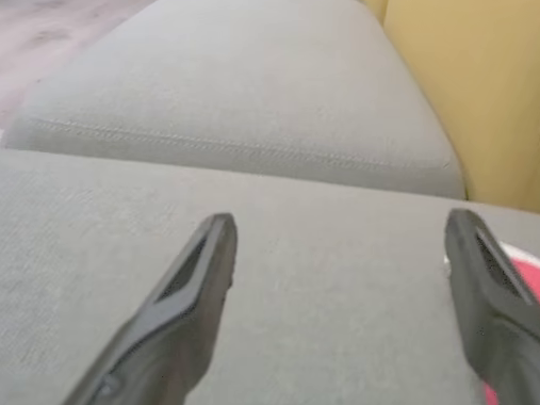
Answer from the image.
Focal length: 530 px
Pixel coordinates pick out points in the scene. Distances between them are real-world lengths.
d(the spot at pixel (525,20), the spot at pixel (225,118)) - 0.373 m
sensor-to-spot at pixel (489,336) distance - 0.078 m
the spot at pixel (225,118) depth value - 0.634 m
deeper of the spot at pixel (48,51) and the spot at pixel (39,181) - the spot at pixel (48,51)
